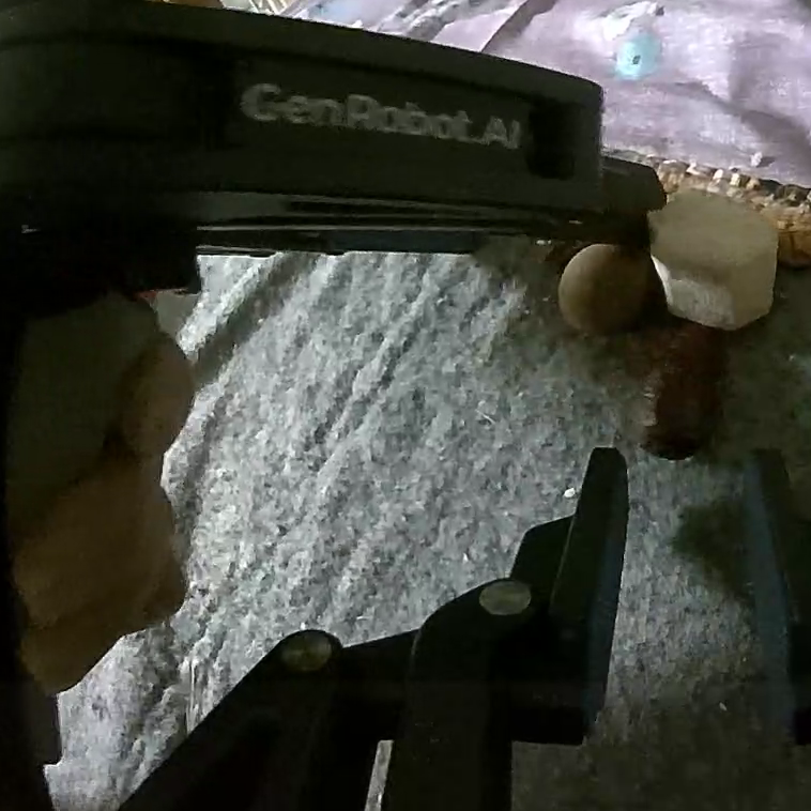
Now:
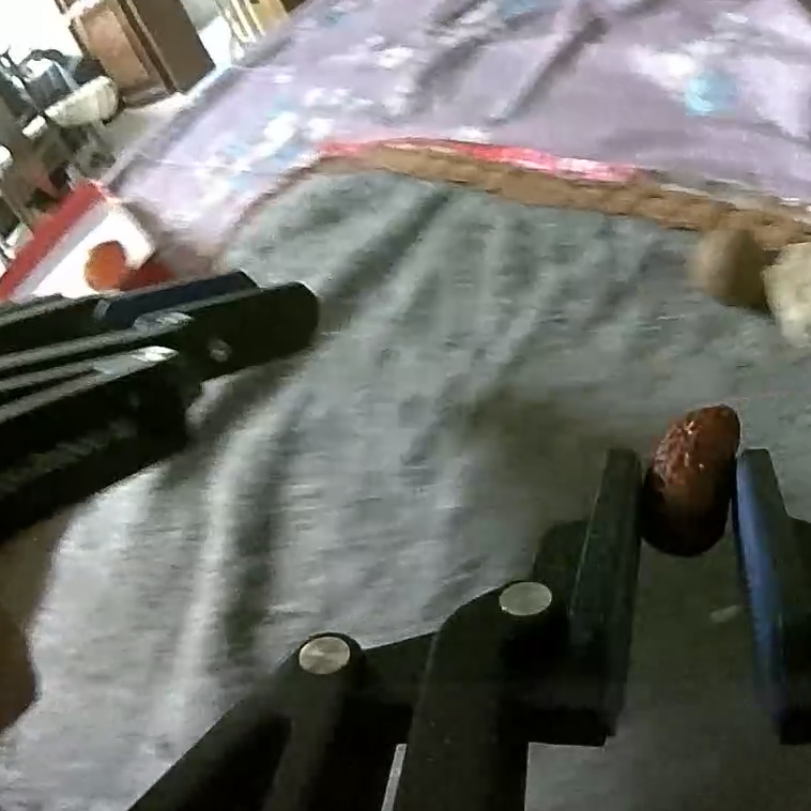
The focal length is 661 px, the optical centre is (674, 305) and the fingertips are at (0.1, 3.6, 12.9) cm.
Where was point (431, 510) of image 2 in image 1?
[313, 496]
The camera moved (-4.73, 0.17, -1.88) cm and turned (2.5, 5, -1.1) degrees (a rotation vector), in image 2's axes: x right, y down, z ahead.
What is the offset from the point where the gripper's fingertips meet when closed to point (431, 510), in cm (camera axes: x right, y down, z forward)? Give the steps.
Same point in image 1: (313, 496)
Lens distortion: too large to triangulate
Estimated depth ≈ 16.4 cm
Right of the camera ≈ -6.6 cm
Down from the camera ≈ 5.5 cm
From the fingertips = (right, down, depth) − fingertips = (-6.6, 5.5, 16.4) − (0.1, 3.6, 12.9) = (-6.7, 1.9, 3.5) cm
Between the fingers? no
